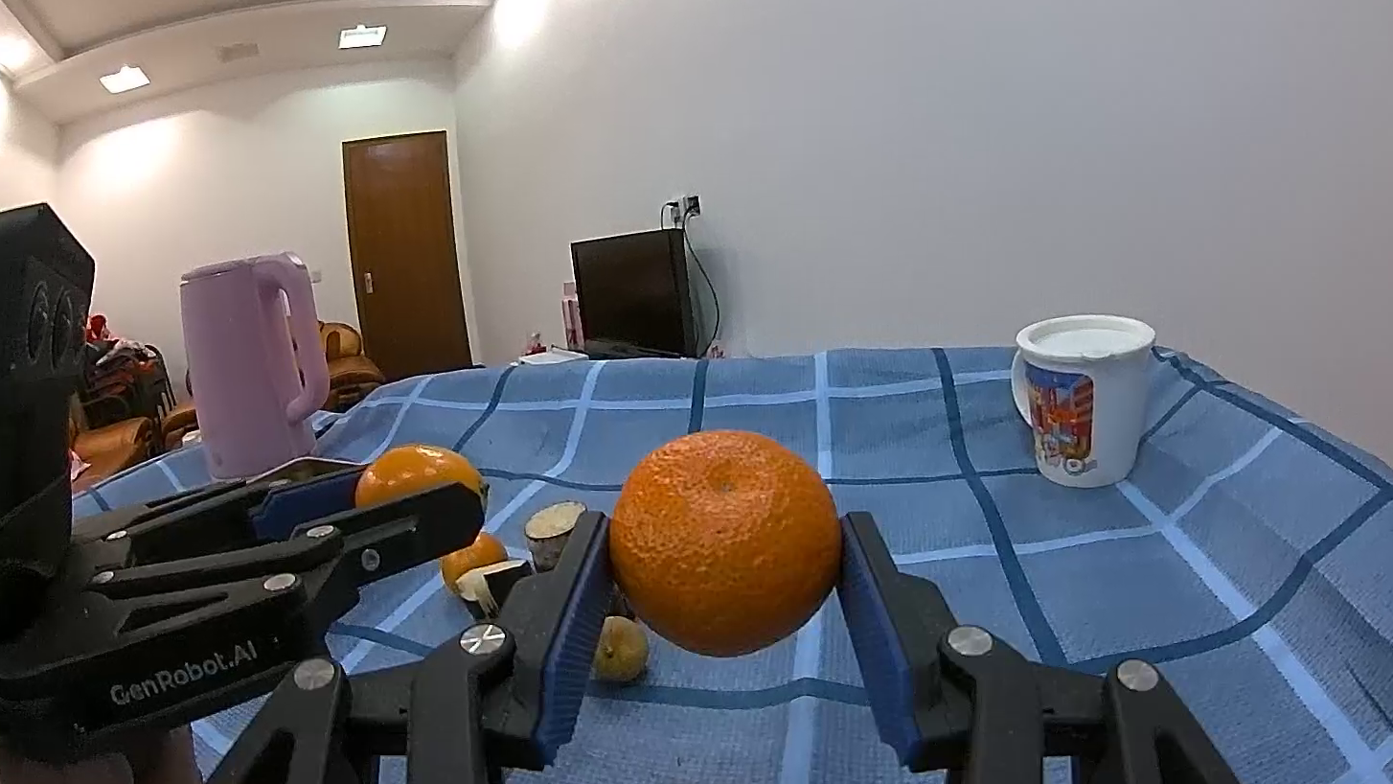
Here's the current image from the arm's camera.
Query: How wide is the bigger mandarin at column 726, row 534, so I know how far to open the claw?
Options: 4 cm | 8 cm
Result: 4 cm
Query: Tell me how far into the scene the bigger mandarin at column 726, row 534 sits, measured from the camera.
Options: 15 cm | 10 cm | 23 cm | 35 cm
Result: 10 cm
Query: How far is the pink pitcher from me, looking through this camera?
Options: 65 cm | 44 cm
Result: 44 cm
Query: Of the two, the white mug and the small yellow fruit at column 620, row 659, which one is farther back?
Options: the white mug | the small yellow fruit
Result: the white mug
